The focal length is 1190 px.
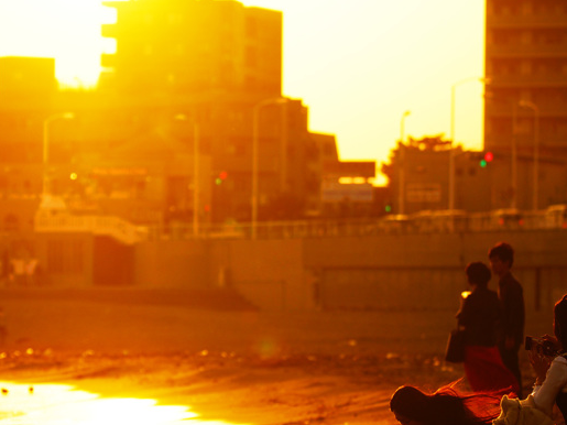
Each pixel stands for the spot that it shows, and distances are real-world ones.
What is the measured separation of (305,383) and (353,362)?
16.4ft

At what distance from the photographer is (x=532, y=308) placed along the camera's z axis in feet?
166

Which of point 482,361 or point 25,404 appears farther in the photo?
point 25,404

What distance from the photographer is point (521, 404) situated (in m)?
7.27

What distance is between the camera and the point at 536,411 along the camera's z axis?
7.20 m

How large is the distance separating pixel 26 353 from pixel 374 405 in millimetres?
17852

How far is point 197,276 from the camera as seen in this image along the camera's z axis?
64996 mm

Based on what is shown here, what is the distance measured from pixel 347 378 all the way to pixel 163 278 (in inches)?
1768

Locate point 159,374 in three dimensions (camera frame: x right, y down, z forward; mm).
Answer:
(-2640, 3447, 25142)

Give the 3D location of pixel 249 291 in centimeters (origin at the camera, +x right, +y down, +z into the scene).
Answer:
(-179, 411, 6215)

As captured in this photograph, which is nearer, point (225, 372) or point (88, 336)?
point (225, 372)

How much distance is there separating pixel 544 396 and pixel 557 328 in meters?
0.42

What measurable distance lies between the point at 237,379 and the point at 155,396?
2.40 meters

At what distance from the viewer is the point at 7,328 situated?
40223 mm

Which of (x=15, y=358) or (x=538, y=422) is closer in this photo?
(x=538, y=422)

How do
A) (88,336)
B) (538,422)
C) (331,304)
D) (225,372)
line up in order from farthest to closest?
(331,304) → (88,336) → (225,372) → (538,422)

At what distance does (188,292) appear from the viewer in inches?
2263

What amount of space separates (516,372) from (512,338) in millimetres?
885

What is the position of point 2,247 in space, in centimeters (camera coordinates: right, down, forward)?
(-1663, 205, 6980)

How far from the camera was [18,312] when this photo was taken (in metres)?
46.7

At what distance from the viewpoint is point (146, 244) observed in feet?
223

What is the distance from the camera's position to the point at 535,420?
7187 mm

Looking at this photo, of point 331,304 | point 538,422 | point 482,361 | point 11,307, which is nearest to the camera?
point 538,422
